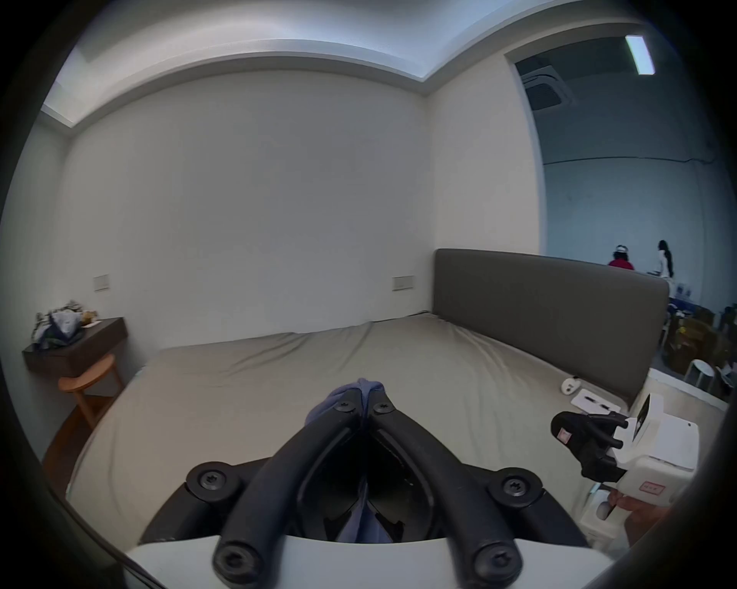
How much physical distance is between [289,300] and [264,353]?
368 mm

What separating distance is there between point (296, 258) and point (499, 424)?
1.278 metres

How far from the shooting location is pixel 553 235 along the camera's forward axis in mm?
937

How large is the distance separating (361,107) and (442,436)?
6.193ft

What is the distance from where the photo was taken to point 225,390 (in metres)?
0.725

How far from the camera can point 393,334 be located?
1323mm

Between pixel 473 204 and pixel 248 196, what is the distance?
137.5 cm

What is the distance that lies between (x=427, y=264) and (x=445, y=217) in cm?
37.7

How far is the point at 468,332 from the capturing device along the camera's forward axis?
1.278m

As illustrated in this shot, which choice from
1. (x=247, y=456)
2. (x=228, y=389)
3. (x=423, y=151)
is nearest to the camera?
(x=247, y=456)

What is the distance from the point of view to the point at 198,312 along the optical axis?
3.463ft

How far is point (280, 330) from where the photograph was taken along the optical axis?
4.234 ft

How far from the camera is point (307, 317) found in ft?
4.415

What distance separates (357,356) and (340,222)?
0.814 metres

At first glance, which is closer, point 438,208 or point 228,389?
point 228,389

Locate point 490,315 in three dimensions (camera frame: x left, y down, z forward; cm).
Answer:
(-70.9, 11.4, 114.4)

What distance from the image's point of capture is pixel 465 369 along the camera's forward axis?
88.2 cm

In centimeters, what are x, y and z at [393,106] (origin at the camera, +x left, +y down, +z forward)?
(-19.0, -144.8, 125.1)

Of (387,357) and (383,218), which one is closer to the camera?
(387,357)

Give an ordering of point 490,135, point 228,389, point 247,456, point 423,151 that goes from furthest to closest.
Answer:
1. point 423,151
2. point 490,135
3. point 228,389
4. point 247,456

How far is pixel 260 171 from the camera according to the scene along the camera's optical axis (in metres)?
1.051

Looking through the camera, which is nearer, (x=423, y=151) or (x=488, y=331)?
(x=488, y=331)

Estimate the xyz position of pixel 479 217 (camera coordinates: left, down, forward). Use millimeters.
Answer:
(-692, -491, 1204)
